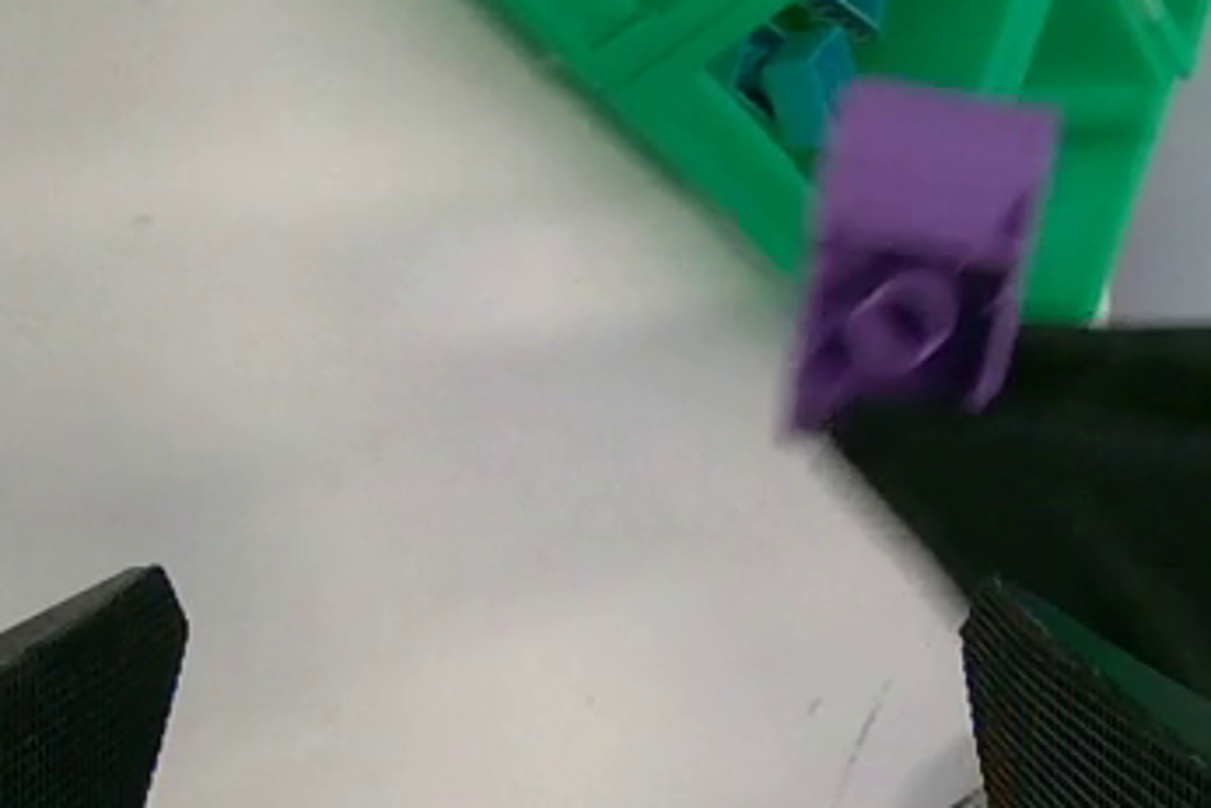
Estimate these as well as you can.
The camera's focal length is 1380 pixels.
[request] Suppose the image is cut in two down the middle and only the left piece is saved. Is the purple lego at (x=932, y=187) in the saved piece?
[reply] No
[request] If air were blown at the blue brick at (x=810, y=75) from the outside inward toward the photo's middle, which way would the blue brick at (x=810, y=75) be pushed, left or right?
[reply] Left
[request] Would the blue brick at (x=810, y=75) be in the half of this photo touching the neighbouring image if the neighbour went on the right?
[reply] Yes
[request] If depth keying removed only the more distant of the blue brick at (x=810, y=75) and the purple lego at (x=932, y=187), would the purple lego at (x=932, y=187) disappear from the picture?
[reply] No
